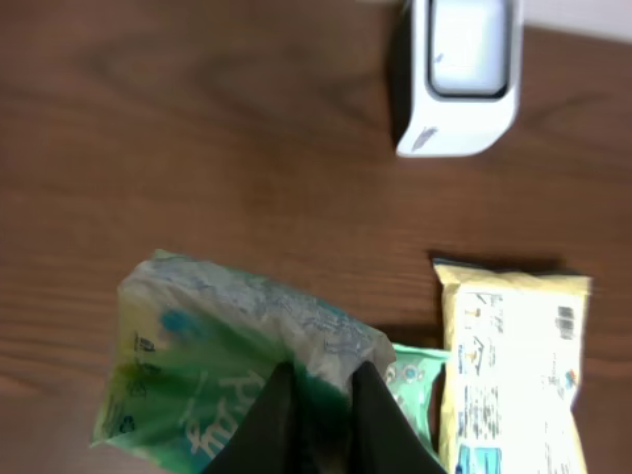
[request] Determine the distance from the green packet at [208, 382] to the scanner at [458, 73]. A rough figure will do.
[reply] 30 centimetres
[request] How much more depth does point [258, 48] have than the green packet at [208, 382]? A rough figure will do.
[reply] 26 centimetres
[request] Does point [188, 117] lie farther from the camera than point [356, 419]? Yes or no?
[reply] yes
[request] For this photo, is point [290, 162] or point [279, 390] closer to the camera?
[reply] point [279, 390]
[request] What distance is the scanner at [458, 73] from the camera at? A rough figure will do.
[reply] 32 centimetres
[request] So how far away from us is point [494, 55] in this picture? A rough figure will do.
[reply] 32 centimetres
